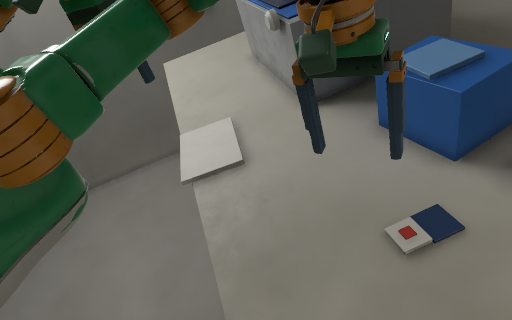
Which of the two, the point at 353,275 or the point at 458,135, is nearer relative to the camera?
the point at 353,275

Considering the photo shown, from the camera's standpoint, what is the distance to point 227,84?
1.053 metres

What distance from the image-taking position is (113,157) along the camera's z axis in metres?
2.199

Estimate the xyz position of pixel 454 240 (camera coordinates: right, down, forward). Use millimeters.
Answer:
(262, 106, 439)

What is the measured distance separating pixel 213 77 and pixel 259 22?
28.3 centimetres

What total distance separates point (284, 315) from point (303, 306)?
0.027 metres

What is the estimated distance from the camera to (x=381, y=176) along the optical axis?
1.850 feet

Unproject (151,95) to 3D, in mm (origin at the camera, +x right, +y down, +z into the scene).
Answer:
(-648, -400, 2061)

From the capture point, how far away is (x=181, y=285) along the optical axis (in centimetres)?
144.4

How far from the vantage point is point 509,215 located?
17.50 inches

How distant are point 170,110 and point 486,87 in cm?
189.5

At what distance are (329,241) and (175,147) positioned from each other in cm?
193.1

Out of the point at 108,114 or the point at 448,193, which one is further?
the point at 108,114

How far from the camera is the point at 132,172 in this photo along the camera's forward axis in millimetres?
2287

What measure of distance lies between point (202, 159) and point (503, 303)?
1.848 feet

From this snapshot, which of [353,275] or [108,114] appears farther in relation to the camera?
[108,114]

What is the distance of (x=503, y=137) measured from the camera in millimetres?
554

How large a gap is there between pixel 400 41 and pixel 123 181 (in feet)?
6.367

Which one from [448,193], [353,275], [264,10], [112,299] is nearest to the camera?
[353,275]

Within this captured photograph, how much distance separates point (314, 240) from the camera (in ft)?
1.647

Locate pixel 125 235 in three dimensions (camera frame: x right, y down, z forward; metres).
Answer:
(-0.707, 0.409, 1.802)

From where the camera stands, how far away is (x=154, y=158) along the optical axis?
2291 millimetres

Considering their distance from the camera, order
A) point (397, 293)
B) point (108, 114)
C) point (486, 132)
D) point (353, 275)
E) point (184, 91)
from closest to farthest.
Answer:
point (397, 293) → point (353, 275) → point (486, 132) → point (184, 91) → point (108, 114)
